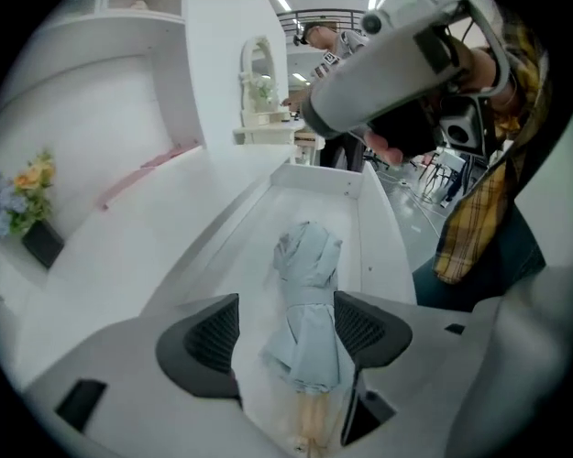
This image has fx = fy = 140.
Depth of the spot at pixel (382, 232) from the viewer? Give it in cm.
Approx. 18.1 centimetres
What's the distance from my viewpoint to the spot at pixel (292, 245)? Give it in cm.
Approx. 19.0 centimetres
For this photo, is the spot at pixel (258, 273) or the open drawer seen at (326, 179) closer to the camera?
The spot at pixel (258, 273)
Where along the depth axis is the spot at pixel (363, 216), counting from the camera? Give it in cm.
Approx. 29.2 centimetres
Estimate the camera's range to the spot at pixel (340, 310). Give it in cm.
Approx. 8.0 centimetres
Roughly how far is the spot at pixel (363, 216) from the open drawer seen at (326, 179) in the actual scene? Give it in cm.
Approx. 15.7 centimetres
